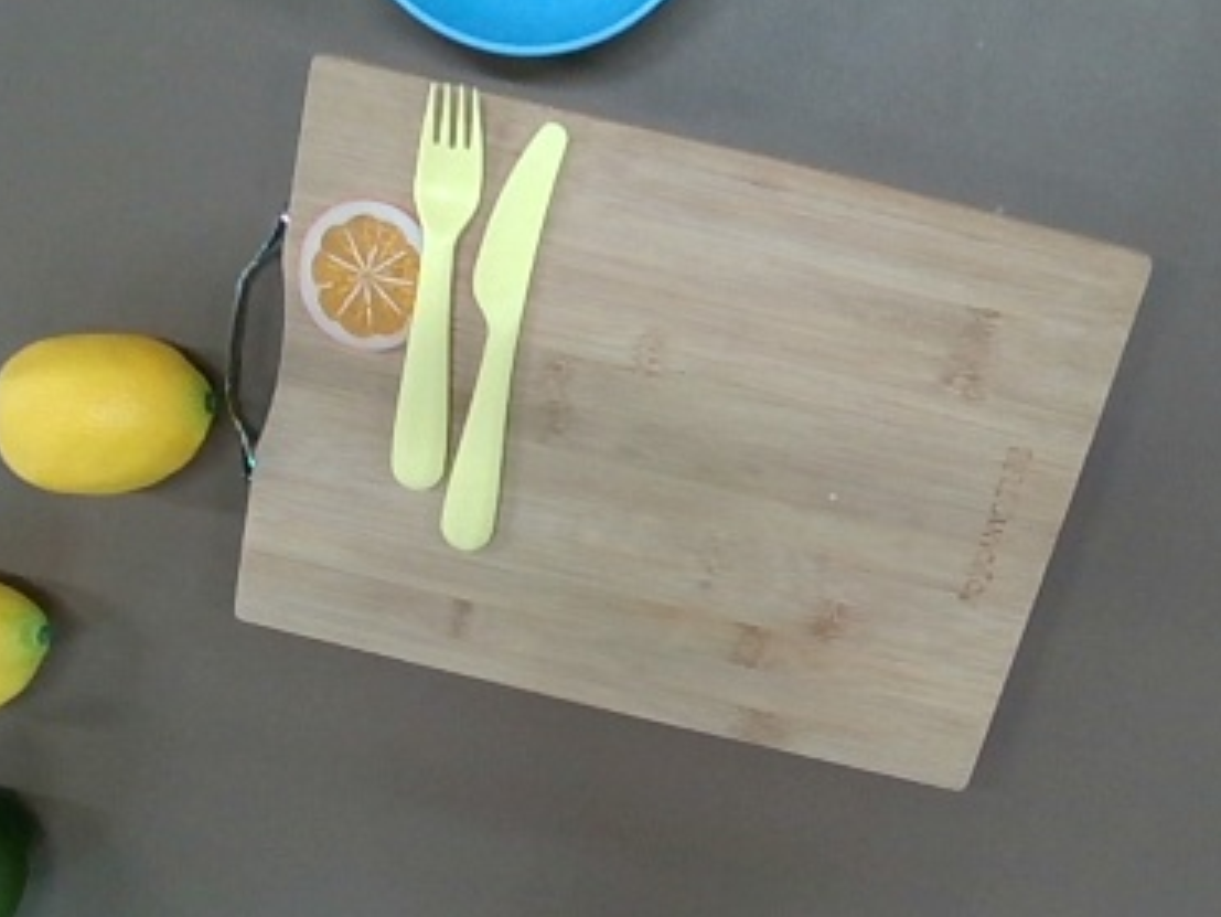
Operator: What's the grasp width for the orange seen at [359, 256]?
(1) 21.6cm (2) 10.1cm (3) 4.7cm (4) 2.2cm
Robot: (3) 4.7cm
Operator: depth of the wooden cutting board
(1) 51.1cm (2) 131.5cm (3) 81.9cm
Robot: (1) 51.1cm
